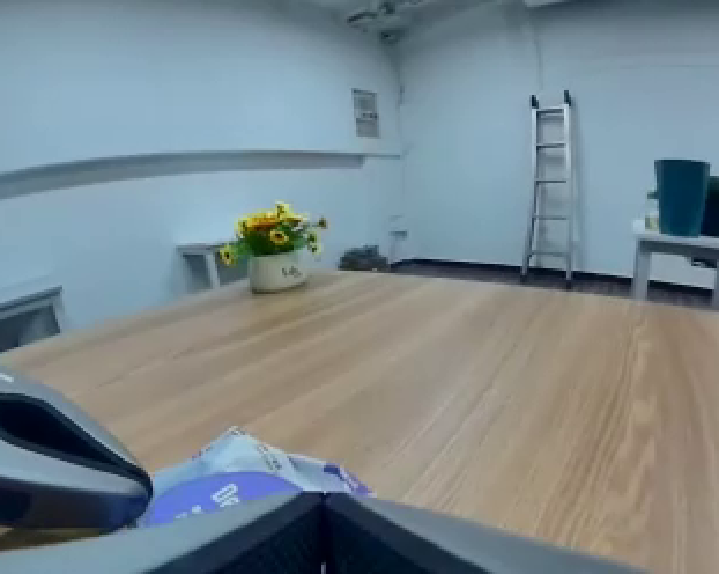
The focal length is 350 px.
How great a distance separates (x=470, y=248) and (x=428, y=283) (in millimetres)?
3542

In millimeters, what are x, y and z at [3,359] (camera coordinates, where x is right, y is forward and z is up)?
(-615, 420, -114)

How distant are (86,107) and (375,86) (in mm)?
2985

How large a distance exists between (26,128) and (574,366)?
9.039ft

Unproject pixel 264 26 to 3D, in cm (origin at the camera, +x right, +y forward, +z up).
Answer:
(-78.8, 266.2, 232.7)

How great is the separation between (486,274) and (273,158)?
245.1cm

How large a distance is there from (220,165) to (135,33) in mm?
1192

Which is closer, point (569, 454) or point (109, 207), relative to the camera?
point (569, 454)

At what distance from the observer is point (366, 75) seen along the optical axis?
3.627m

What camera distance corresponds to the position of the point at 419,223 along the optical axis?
4320 millimetres

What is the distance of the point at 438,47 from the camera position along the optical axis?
142.97 inches

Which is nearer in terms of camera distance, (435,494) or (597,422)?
(435,494)

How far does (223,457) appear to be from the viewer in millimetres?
176

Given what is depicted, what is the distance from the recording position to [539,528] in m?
0.146

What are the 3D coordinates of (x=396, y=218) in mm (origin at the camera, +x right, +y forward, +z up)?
(466, 4348, 855)

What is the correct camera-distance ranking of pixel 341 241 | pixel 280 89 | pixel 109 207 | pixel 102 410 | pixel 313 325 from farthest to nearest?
pixel 341 241, pixel 280 89, pixel 109 207, pixel 313 325, pixel 102 410

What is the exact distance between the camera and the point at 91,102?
5.887 ft

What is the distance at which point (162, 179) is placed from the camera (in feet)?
7.527

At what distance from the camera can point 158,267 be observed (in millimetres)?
2349

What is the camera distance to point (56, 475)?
104 mm

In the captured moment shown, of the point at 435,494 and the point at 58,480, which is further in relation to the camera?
the point at 435,494

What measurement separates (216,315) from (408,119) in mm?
4205

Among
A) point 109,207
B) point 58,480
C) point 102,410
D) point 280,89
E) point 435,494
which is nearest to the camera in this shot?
point 58,480
